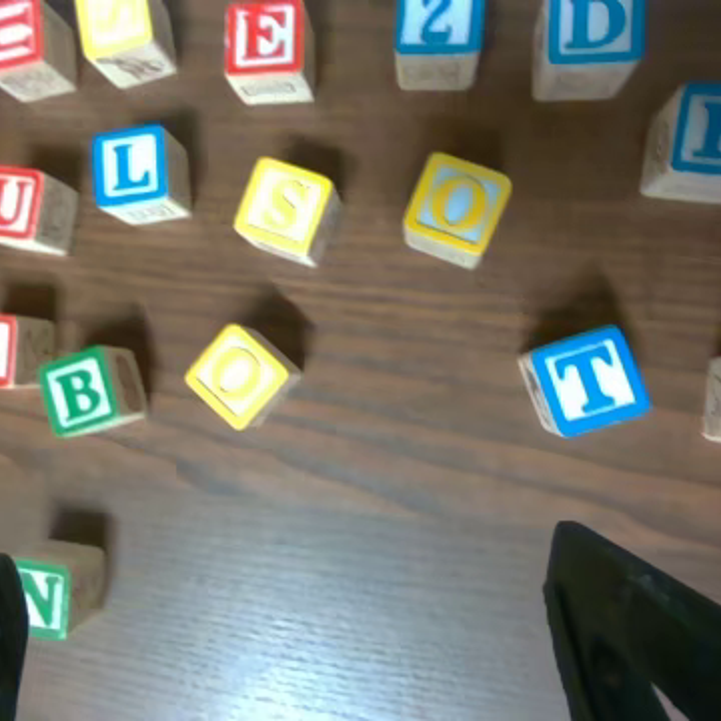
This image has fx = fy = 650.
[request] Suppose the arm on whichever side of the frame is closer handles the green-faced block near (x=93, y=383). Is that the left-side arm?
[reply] Yes.
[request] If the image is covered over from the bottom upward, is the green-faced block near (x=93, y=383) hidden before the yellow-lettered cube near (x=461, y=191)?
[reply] Yes.
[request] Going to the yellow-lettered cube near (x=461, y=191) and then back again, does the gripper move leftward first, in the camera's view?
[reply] No.
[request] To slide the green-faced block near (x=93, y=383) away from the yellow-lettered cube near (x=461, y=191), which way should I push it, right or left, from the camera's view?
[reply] Left.
